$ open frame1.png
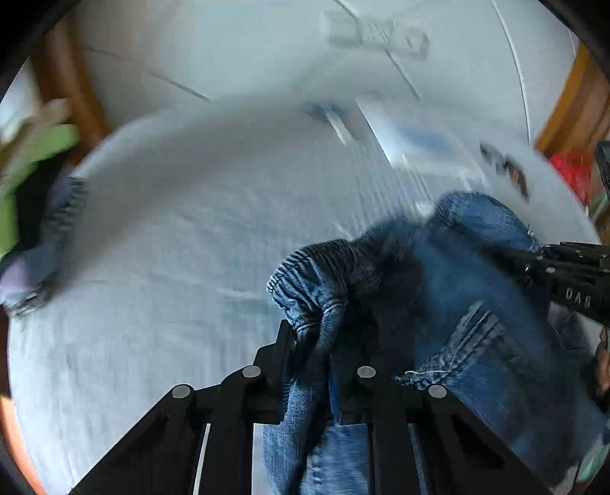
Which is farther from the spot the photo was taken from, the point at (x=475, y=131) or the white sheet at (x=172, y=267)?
the point at (x=475, y=131)
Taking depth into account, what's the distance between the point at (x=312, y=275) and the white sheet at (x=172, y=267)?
161 mm
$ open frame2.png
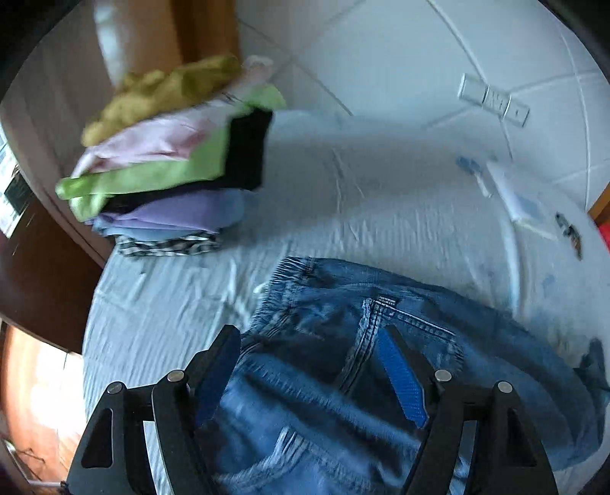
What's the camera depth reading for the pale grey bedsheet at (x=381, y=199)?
337 mm
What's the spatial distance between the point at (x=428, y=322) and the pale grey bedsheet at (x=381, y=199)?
200 mm
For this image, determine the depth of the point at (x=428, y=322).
219 mm
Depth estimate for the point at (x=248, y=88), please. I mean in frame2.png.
203 mm
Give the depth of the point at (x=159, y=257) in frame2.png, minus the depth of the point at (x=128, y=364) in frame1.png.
136 mm
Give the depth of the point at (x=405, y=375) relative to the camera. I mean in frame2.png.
78 mm
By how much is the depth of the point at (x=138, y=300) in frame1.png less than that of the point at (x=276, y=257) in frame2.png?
104 mm
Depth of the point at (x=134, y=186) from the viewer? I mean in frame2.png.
195 mm
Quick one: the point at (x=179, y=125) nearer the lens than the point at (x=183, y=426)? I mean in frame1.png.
no
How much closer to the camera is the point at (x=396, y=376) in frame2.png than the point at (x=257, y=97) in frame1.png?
276 mm
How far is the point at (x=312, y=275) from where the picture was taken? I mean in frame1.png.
112 mm
